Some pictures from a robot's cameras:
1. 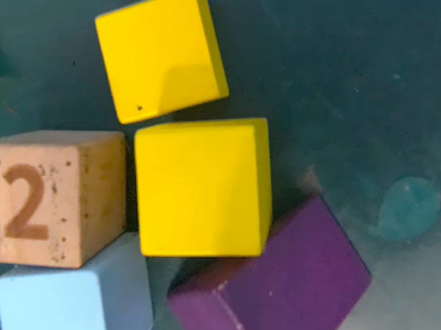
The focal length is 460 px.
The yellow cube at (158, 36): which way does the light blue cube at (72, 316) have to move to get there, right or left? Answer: Right.
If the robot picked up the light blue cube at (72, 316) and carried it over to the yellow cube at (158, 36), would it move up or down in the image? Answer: Up.
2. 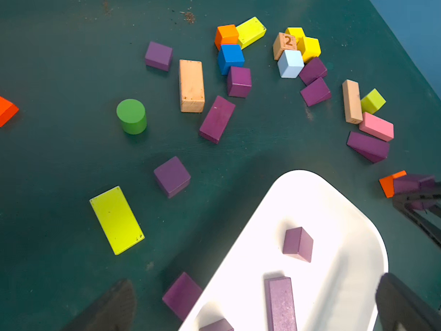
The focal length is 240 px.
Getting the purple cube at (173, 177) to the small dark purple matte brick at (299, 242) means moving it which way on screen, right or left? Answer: Right.
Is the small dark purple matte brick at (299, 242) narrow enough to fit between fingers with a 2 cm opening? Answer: No.
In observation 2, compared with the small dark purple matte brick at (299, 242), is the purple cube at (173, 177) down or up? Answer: Up.
